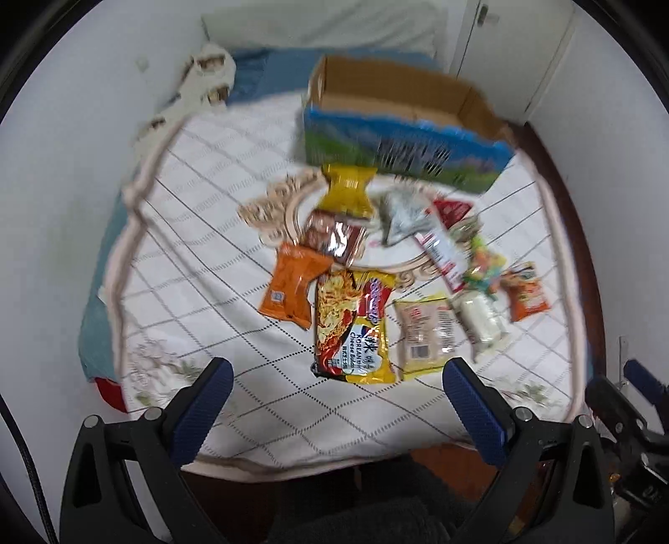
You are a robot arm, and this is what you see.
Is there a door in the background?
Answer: Yes, a white one.
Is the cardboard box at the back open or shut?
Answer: The cardboard box is open at the top.
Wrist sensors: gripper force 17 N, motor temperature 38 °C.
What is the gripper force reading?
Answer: 17 N
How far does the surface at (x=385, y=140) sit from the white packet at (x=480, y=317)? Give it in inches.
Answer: 11.1 in
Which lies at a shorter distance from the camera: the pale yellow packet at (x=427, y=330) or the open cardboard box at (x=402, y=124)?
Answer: the open cardboard box
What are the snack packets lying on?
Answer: They are lying on a white quilted cloth with a diamond pattern.
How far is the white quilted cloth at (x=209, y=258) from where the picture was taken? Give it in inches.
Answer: 12.8 in
